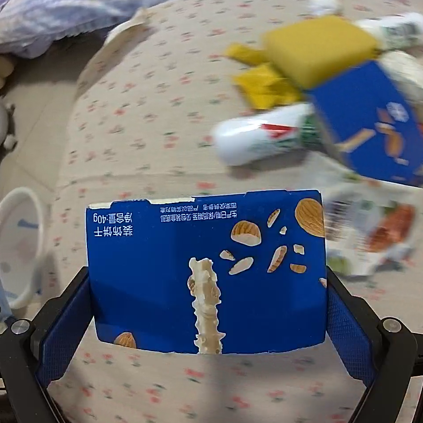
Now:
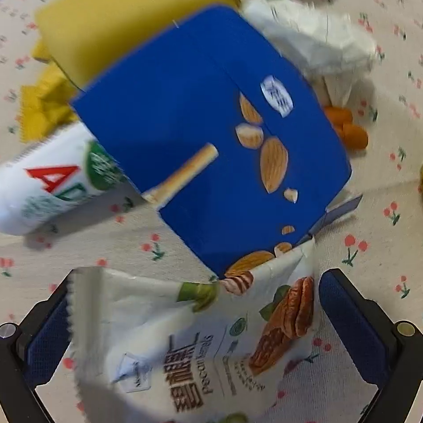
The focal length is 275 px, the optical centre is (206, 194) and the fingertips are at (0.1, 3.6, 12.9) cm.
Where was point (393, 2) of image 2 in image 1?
out of view
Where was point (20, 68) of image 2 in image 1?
[215, 61]
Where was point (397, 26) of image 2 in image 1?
out of view
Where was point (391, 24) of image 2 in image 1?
out of view
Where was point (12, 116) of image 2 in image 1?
[214, 92]
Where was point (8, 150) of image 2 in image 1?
[212, 115]
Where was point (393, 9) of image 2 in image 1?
out of view
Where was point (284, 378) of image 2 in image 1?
[379, 268]
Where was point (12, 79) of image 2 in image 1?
[209, 67]
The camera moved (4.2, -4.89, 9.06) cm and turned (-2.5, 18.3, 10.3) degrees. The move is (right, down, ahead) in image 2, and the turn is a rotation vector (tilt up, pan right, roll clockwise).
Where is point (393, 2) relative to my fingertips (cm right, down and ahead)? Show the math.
In image 1: out of view, so can't triangulate
Depth ≈ 15.1 cm
Right of the camera ≈ 16.2 cm
Down from the camera ≈ -16.6 cm
Offset = (right, down, depth) − fingertips = (16.2, -16.6, 15.1) − (0.1, 3.6, 12.9) = (16.1, -20.2, 2.2) cm
Between the fingers? no
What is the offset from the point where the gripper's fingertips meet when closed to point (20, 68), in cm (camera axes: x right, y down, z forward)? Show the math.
In image 1: (215, 61)
Lens distortion: too large to triangulate
Depth ≈ 15.8 cm
Right of the camera ≈ -14.3 cm
Down from the camera ≈ -9.6 cm
Offset = (right, down, depth) − fingertips = (-14.3, -9.6, 15.8) − (0.1, 3.6, 12.9) = (-14.4, -13.2, 2.9) cm
Between the fingers? no
